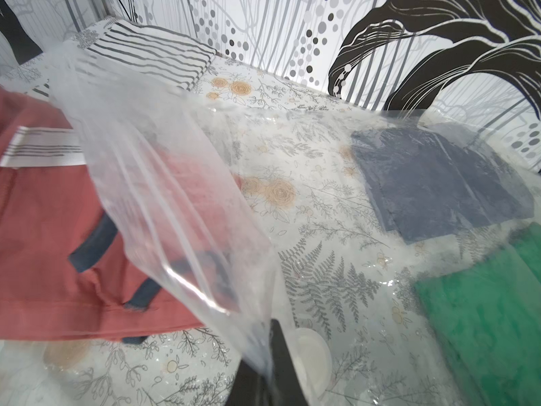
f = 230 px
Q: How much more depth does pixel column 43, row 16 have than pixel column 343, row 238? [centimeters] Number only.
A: 11.9
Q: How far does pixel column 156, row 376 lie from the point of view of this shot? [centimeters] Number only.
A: 20.1
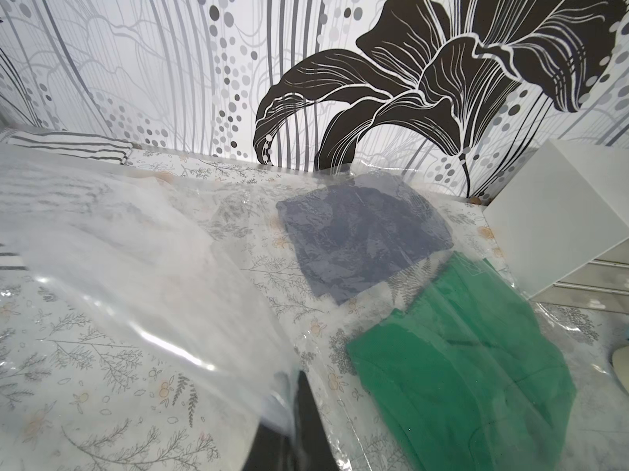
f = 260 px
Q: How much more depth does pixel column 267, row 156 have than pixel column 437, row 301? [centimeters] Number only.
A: 15.2
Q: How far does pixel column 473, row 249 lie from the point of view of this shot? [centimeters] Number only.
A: 46.2
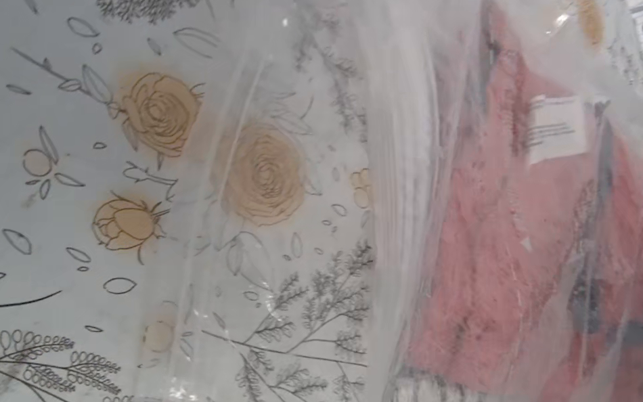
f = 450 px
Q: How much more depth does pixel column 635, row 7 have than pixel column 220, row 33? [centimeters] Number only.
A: 22.2
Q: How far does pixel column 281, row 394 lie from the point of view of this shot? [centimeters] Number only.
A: 18.1
